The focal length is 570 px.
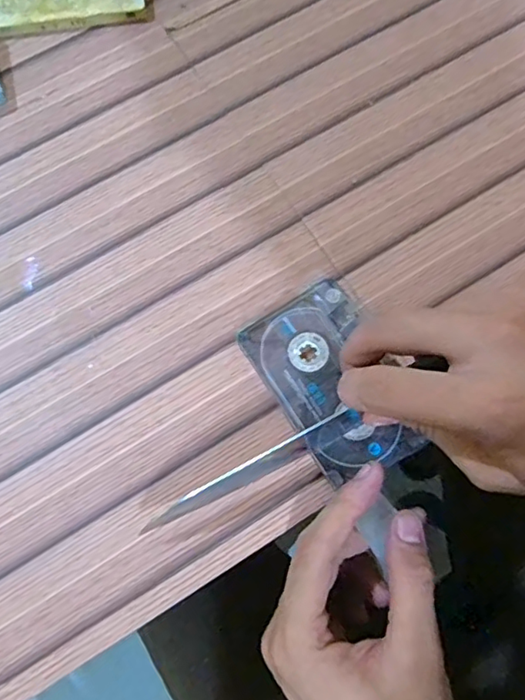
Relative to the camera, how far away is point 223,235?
0.33 metres

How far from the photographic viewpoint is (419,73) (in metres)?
0.36

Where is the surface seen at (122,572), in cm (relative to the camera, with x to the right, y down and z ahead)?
(-6.9, 10.9, 28.0)

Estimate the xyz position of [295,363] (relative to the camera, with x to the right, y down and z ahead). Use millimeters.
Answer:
(17, 7, 302)

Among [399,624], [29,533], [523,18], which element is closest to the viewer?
[399,624]

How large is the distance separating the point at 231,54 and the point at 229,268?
0.15 m

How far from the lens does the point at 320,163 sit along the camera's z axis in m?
0.34

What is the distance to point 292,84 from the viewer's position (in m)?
0.36

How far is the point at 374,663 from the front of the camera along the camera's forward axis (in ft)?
0.82

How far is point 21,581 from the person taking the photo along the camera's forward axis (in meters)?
0.28

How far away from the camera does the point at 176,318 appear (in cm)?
31.8

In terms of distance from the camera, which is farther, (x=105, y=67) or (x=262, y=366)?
(x=105, y=67)

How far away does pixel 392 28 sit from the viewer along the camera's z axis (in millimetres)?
371

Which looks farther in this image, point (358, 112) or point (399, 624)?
point (358, 112)

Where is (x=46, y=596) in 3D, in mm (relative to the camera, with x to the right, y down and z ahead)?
(-105, 120, 278)

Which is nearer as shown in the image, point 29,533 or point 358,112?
point 29,533

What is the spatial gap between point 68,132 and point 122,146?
0.120 ft

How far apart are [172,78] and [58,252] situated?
13.3 cm

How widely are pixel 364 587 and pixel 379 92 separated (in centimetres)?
29.1

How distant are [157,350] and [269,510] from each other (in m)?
0.10

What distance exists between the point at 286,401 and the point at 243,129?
0.17m

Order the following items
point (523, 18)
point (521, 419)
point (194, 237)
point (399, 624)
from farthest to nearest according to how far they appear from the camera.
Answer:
point (523, 18), point (194, 237), point (399, 624), point (521, 419)

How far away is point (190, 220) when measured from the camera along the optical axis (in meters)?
0.33
